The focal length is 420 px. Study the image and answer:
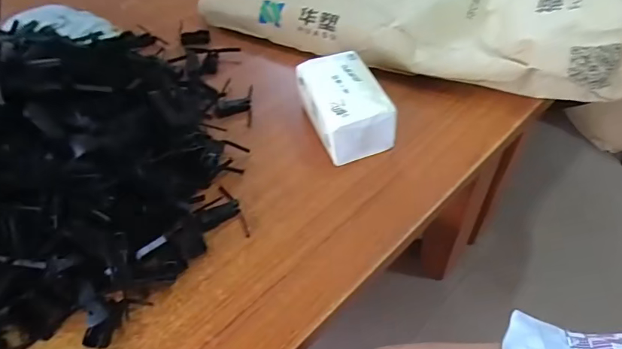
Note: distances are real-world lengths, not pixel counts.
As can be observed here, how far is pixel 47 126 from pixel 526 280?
1044 millimetres

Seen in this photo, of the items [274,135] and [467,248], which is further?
[467,248]

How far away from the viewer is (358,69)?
21.07 inches

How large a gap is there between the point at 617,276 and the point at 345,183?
1234mm

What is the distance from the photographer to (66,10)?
29.45 inches

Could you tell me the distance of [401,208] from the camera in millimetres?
492

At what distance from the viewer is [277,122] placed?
0.595 meters

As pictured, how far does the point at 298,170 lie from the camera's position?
0.537 metres

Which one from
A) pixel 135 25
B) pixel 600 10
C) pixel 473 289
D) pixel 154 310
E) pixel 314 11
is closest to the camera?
pixel 154 310

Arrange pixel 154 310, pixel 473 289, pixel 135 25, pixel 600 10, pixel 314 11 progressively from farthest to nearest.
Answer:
1. pixel 473 289
2. pixel 135 25
3. pixel 314 11
4. pixel 600 10
5. pixel 154 310

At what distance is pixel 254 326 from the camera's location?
1.381 feet

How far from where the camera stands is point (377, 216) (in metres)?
0.490

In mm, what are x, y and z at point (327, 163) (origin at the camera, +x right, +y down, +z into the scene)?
(24, -14, 542)

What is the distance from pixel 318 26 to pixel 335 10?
3.6cm

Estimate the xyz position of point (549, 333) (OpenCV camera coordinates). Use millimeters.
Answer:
(156, 104, 255)

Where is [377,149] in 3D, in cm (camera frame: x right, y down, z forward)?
(8.8, -3.2, 53.1)

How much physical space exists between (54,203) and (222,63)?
0.345 meters

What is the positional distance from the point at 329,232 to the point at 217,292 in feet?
0.438

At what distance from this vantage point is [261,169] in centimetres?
54.0

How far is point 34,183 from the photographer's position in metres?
0.418

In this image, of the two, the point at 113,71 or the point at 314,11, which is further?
the point at 314,11

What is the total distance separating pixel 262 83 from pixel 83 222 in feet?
1.055

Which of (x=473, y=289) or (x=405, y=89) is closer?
(x=405, y=89)
